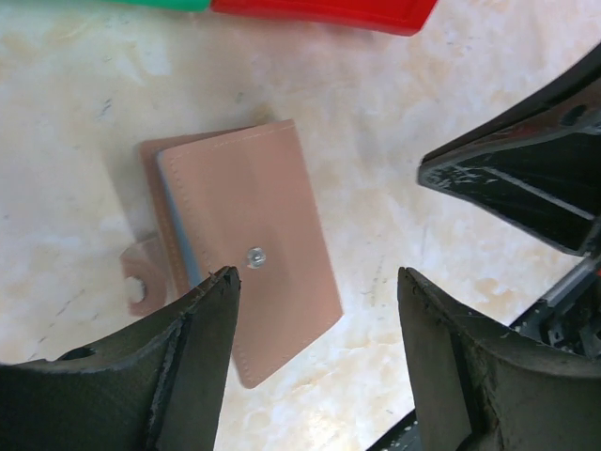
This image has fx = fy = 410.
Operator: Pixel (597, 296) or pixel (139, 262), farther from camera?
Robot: Pixel (597, 296)
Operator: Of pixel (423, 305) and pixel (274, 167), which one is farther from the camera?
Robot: Pixel (274, 167)
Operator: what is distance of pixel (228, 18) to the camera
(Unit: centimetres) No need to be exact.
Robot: Approximately 20 centimeters
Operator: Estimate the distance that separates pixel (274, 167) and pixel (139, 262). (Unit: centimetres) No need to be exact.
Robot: Approximately 7 centimeters
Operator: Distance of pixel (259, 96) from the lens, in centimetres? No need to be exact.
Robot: Approximately 21 centimeters
